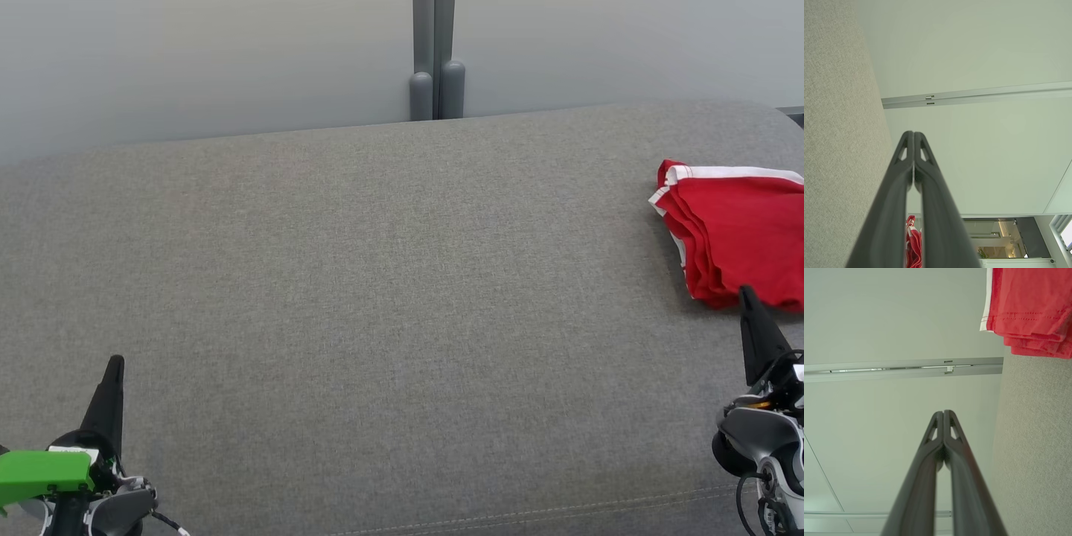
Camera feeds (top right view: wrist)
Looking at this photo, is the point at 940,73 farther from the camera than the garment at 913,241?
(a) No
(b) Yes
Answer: b
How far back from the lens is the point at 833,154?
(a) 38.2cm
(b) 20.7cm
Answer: b
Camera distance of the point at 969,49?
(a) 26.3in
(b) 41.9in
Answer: a
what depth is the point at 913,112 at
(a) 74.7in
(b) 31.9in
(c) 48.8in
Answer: b
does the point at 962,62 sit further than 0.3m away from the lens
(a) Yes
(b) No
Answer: a
